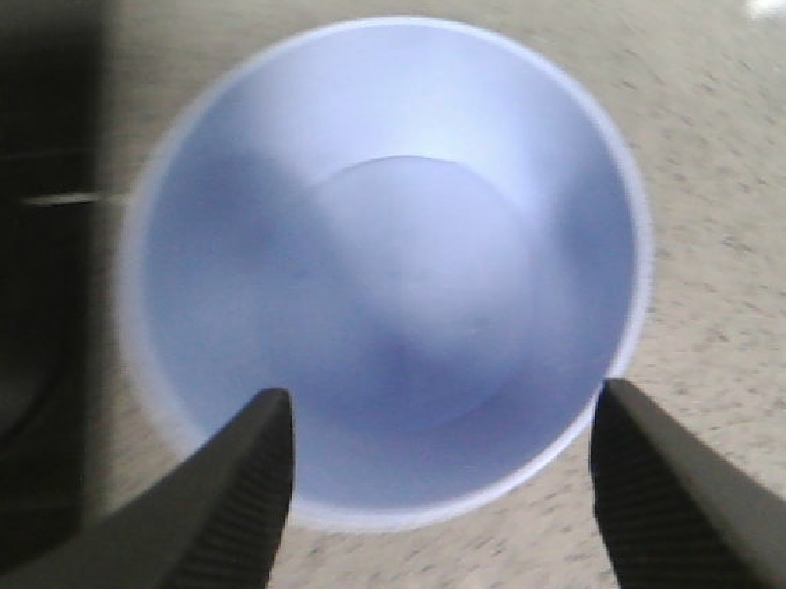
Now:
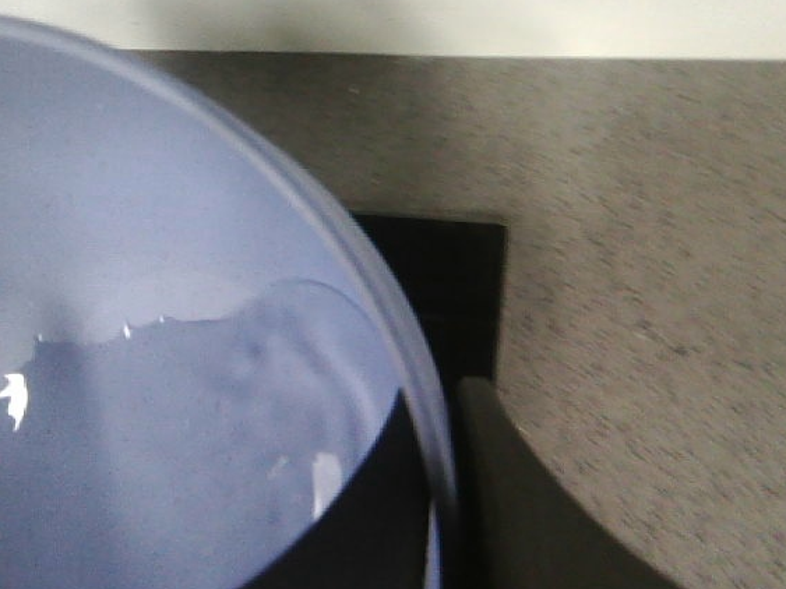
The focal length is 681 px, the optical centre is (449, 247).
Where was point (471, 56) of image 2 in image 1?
out of view
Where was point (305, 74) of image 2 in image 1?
out of view
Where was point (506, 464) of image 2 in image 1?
on the gripper
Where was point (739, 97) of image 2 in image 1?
out of view
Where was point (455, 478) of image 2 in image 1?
on the gripper
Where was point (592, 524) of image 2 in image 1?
on the gripper
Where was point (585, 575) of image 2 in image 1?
on the gripper
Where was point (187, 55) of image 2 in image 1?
out of view
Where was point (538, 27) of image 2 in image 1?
out of view
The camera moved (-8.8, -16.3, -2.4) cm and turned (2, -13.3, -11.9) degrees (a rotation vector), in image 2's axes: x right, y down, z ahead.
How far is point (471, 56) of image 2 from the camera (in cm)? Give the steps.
Match in image 1: out of view, so can't triangulate
Depth by eye ≈ 42.4 cm
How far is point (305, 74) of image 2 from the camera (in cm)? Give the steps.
Match in image 1: out of view, so can't triangulate
Depth by eye ≈ 43.6 cm
